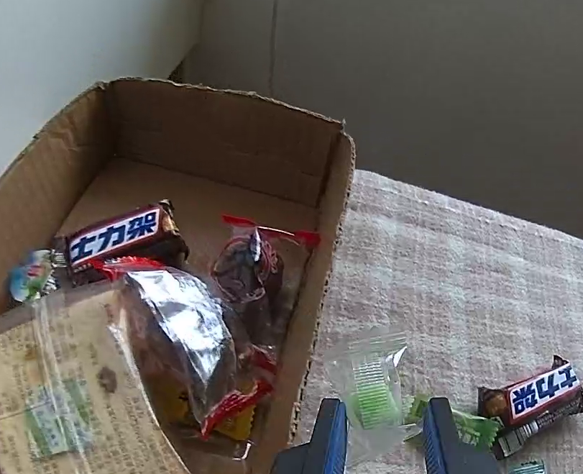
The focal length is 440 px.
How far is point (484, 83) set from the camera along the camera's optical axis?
60.3 cm

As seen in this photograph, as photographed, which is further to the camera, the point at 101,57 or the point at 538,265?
the point at 101,57

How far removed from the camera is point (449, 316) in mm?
248

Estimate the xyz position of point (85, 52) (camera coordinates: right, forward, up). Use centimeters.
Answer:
(-19.7, 35.5, 17.3)

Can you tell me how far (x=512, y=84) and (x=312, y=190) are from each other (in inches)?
19.29

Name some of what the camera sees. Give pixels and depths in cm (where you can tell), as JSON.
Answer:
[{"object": "cardboard box", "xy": [336, 222], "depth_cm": 20.3}, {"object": "green wrapper", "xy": [475, 430], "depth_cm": 19.3}, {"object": "chocolate bar", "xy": [535, 398], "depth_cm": 19.8}, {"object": "green candy", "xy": [371, 395]}, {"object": "wrapped bread slice", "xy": [83, 424], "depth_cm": 14.6}]

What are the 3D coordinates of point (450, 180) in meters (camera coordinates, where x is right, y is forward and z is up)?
(0.277, 0.748, 0.106)

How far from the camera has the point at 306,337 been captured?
0.547 feet

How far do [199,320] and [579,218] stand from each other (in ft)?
2.761

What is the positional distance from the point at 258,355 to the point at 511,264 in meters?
0.192

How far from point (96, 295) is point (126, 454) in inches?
2.70

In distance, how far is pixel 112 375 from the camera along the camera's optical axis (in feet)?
0.526

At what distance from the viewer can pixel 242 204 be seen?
27.5 centimetres

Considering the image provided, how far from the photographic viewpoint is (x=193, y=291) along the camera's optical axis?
18.0 cm

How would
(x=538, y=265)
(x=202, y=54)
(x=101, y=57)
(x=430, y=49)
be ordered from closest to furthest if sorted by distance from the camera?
(x=538, y=265) < (x=101, y=57) < (x=430, y=49) < (x=202, y=54)

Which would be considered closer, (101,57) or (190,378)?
(190,378)

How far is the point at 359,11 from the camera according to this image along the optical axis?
0.563m

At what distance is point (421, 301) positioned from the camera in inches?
9.91
